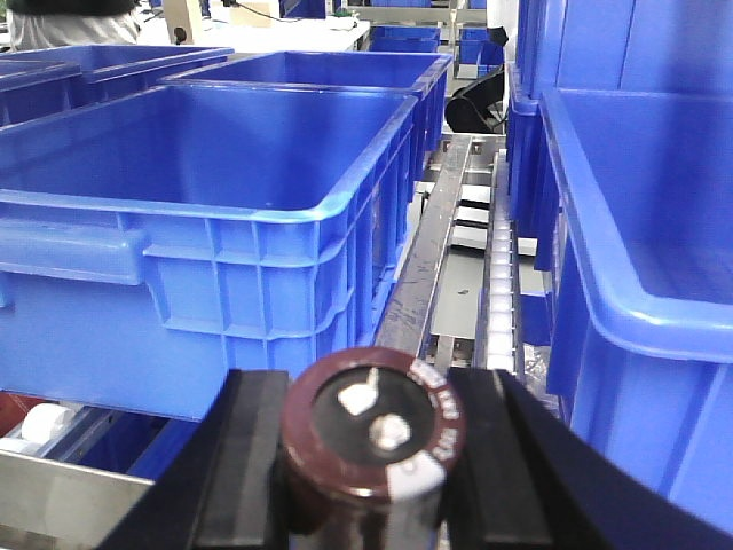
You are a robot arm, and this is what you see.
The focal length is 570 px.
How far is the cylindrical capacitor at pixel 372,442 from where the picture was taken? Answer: 83 mm
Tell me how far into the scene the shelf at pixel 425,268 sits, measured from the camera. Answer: 562 mm
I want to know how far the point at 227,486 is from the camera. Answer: 79 mm
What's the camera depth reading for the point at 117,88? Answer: 775 mm
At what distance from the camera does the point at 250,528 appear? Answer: 72 mm
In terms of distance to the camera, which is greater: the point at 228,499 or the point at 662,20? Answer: The point at 662,20
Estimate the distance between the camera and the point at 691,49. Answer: 560 mm
